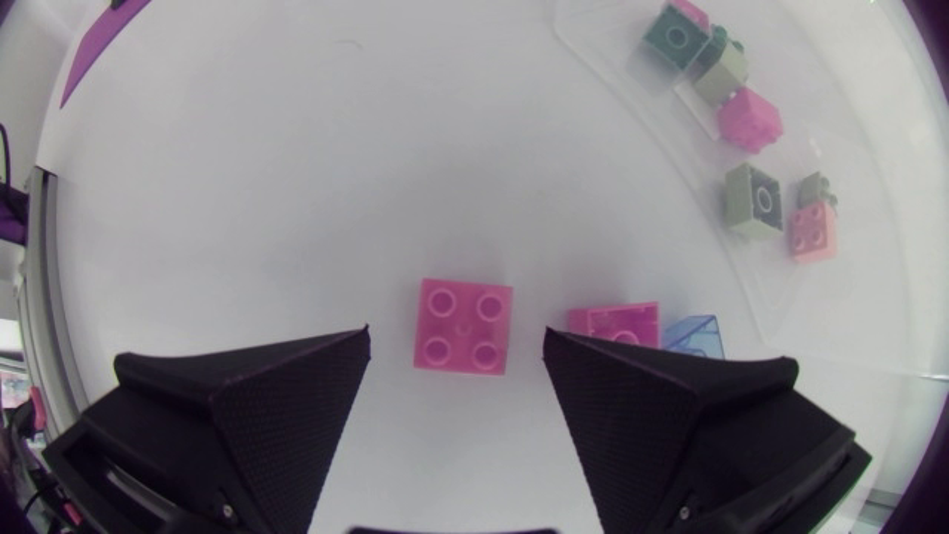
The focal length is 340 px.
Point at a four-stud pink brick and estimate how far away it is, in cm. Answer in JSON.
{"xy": [464, 327], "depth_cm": 11.0}
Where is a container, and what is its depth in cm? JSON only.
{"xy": [625, 92], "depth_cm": 15.0}
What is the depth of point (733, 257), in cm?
13.6
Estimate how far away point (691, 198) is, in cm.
14.1
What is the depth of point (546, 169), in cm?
14.1
